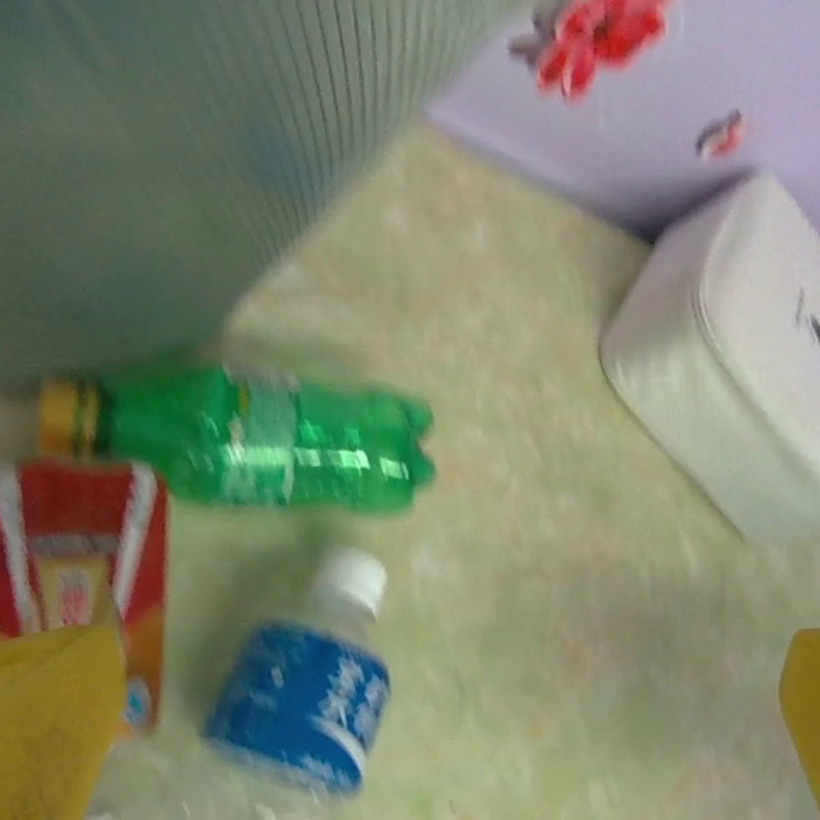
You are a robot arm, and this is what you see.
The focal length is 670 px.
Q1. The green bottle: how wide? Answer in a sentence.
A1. The true width of the green bottle is 5.5cm.

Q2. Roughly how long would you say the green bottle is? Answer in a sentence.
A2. The estimated length of the green bottle is 15.4cm.

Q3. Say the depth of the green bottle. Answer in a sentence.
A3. The camera is separated from the green bottle by 26.8cm.

